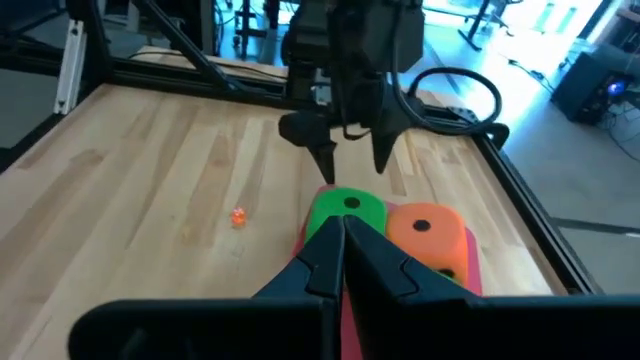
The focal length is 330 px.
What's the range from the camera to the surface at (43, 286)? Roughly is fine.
About 1 ft.
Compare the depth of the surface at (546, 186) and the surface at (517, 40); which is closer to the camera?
The surface at (546, 186).
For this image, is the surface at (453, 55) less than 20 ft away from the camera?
Yes.
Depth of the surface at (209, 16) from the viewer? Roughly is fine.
About 5 ft.
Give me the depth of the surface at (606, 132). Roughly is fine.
About 9 ft.
